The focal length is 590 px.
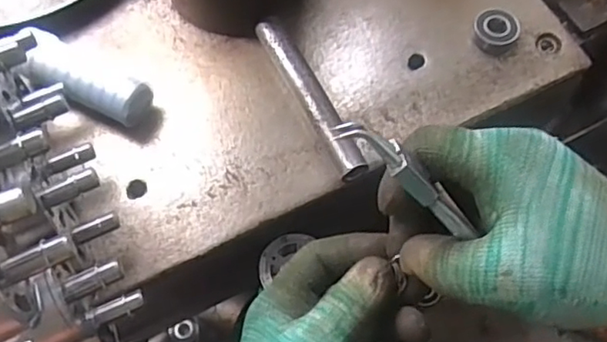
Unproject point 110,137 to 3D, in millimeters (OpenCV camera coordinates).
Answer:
(-140, -24, 428)

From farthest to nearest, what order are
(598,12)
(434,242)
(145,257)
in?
1. (598,12)
2. (145,257)
3. (434,242)

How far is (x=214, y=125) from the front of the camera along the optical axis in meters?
0.430

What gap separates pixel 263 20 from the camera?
44.2 cm

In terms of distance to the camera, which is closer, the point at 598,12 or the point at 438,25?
the point at 438,25

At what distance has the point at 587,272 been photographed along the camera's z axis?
246 millimetres

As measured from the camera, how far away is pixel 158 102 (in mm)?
438

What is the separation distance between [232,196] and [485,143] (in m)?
0.191

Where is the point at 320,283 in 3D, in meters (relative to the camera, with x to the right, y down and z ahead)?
(0.010, 0.062, 0.325)

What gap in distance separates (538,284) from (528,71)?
0.790 feet

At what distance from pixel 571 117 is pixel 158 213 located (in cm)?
45.2

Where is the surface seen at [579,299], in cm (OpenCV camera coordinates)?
(11.6, 5.4, 24.9)

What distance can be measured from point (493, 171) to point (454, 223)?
1.17 inches

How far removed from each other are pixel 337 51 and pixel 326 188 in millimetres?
114

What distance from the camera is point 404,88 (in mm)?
437

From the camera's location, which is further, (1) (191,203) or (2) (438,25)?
(2) (438,25)

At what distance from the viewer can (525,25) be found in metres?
0.462

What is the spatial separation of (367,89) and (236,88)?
98 mm

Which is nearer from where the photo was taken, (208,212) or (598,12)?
(208,212)

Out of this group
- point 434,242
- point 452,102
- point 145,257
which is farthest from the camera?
point 452,102

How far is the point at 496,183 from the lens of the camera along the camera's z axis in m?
0.265

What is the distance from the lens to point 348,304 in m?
0.293

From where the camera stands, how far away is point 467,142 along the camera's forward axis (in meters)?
0.273
